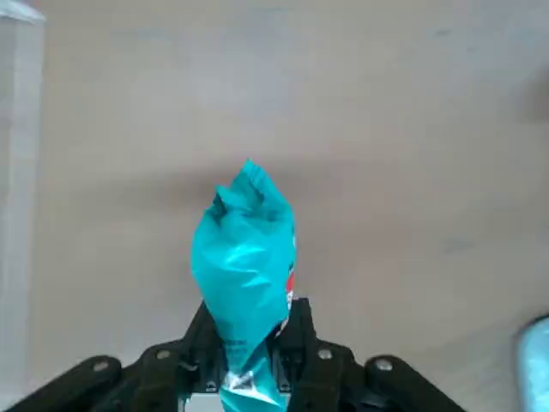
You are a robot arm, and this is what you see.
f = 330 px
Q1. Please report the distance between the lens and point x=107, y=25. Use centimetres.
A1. 23.0 cm

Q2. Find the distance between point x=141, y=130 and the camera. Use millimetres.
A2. 250 mm

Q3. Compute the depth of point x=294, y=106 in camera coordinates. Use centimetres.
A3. 26.4 cm

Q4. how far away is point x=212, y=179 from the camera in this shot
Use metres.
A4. 0.266 m

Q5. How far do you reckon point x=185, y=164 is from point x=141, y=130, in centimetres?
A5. 4.0 cm

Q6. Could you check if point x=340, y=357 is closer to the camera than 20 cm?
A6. yes

